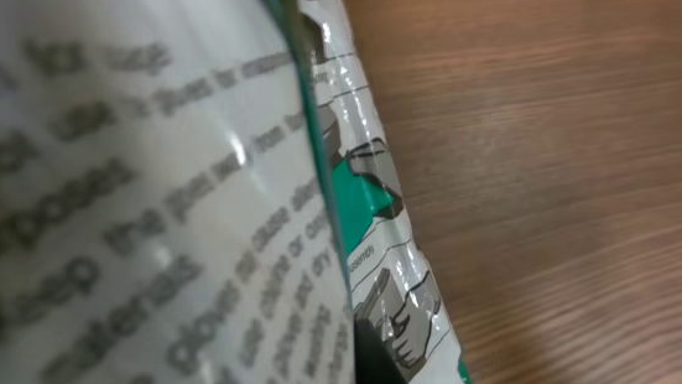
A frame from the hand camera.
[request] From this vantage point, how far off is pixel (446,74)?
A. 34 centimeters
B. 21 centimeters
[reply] B. 21 centimeters
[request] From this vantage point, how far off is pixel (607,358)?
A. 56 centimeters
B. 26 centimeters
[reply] B. 26 centimeters
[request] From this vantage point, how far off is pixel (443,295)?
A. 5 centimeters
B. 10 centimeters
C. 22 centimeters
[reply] C. 22 centimeters
